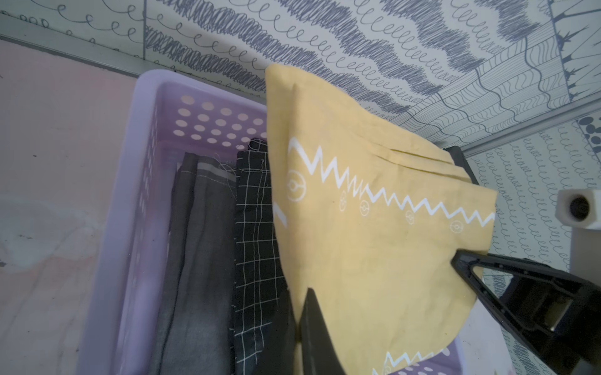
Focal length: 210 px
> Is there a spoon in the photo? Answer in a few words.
No, there is no spoon.
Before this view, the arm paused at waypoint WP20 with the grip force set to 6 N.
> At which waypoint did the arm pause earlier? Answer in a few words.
Waypoint WP20
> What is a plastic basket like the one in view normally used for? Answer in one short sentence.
It is used to store or carry things such as laundry.
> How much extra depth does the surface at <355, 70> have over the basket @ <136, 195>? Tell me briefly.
Something like 17.0 centimeters.
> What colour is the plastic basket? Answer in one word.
Purple
